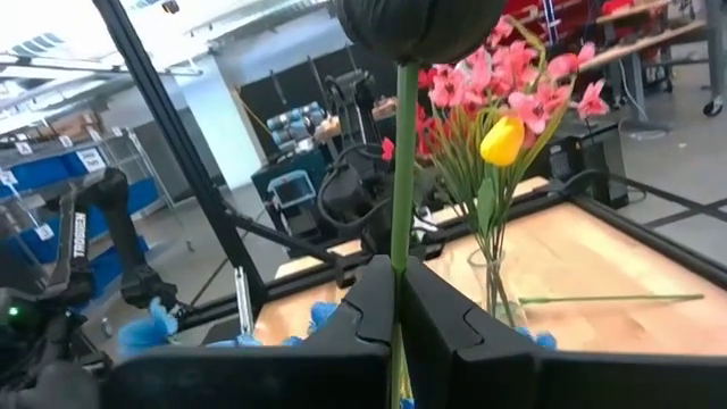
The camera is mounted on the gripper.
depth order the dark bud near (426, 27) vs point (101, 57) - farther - point (101, 57)
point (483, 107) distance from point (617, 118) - 406 cm
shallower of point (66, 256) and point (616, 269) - point (616, 269)
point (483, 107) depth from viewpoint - 34 cm
